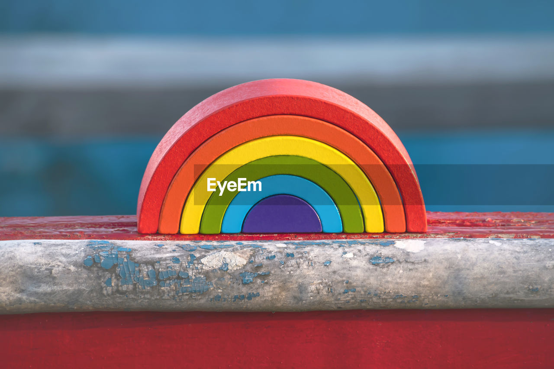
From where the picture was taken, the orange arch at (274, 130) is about 350 millimeters away.
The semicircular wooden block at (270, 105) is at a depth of 347 millimeters.
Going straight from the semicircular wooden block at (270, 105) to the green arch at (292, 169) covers 39 millimeters.
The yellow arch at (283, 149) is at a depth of 351 millimeters.
